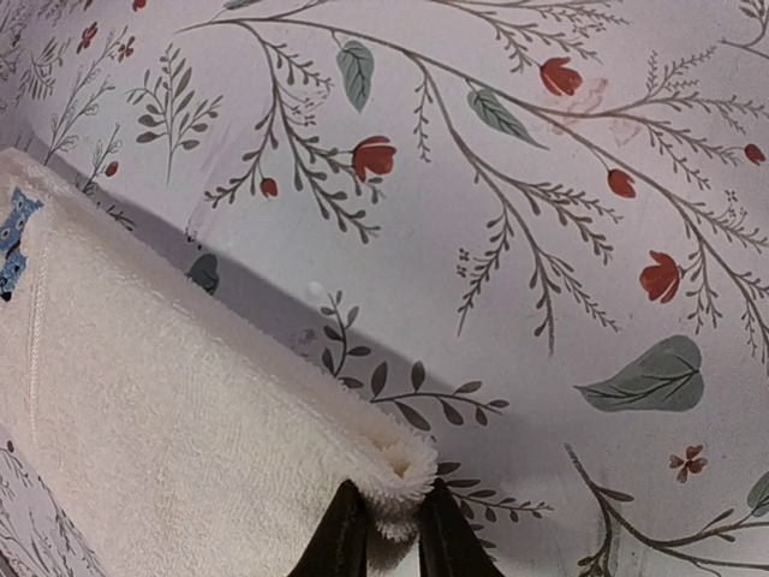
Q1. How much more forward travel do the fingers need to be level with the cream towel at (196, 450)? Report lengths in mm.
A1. 8 mm

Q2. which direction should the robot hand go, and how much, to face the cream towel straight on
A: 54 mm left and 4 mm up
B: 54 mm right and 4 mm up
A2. A: 54 mm left and 4 mm up

